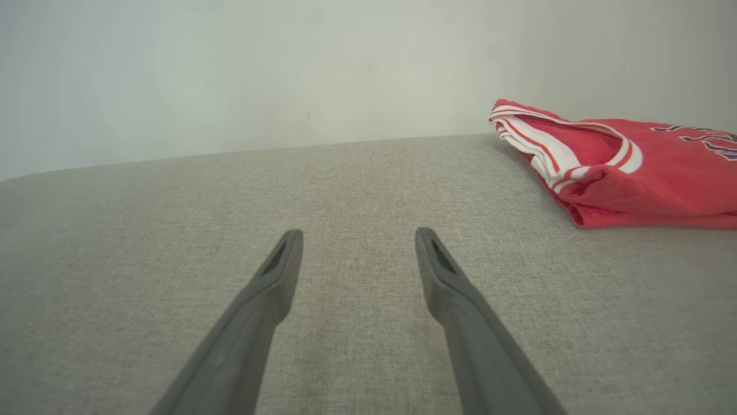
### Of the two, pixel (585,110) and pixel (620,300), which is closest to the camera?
pixel (620,300)

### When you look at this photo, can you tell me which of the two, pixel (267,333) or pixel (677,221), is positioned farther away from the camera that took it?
pixel (677,221)

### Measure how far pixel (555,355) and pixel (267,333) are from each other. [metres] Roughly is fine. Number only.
0.12

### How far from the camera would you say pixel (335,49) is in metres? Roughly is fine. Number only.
0.42

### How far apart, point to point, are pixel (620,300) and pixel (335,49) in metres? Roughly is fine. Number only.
0.45

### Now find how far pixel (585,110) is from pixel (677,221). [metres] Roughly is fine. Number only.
0.37

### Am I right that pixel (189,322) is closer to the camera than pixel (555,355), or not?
no

